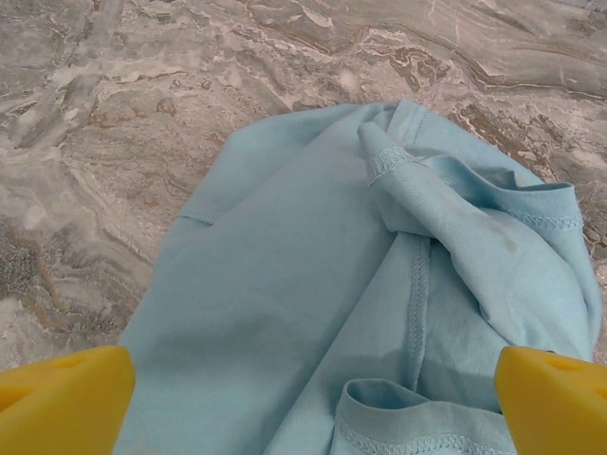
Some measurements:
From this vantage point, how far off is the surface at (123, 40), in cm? 27.5 cm
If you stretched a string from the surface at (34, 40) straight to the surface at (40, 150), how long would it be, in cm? 9.3 cm
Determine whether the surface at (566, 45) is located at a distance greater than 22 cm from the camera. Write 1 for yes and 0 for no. 1
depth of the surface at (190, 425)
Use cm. 15.3 cm
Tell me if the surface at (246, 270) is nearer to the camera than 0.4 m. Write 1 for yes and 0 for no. 1
